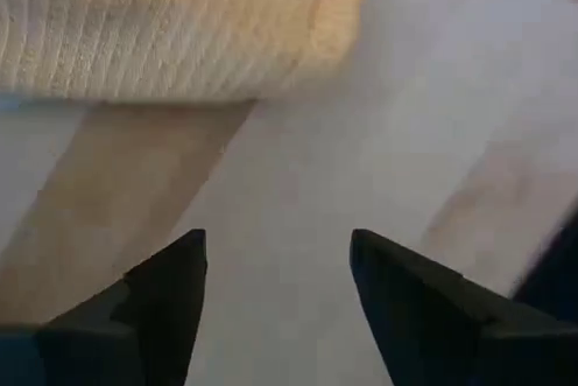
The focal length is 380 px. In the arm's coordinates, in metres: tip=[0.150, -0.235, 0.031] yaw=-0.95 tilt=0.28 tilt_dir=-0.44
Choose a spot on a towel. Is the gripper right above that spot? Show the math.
Towel: at (121, 34)
Going straight down, the gripper lands at: (250, 211)
Offset right in the picture ≈ -0.041 m
Offset up in the picture ≈ 0.059 m
Picture right, in the arm's axes = (cos(yaw), sin(yaw)) = (cos(-0.95), sin(-0.95)) = (0.582, -0.813)
Picture up, in the arm's axes = (-sin(yaw), cos(yaw)) = (0.813, 0.582)
Move = offset right × picture right + offset up × picture up = -0.041 × (0.582, -0.813) + 0.059 × (0.813, 0.582) = (0.024, 0.068) m
Goal = tip + move = (0.150, -0.235) + (0.024, 0.068) = (0.174, -0.167) m
Length of the move = √(0.024² + 0.068²) = 0.072 m
Lined up (within 0.02 m)? 0.072 ≥ 0.02, so no
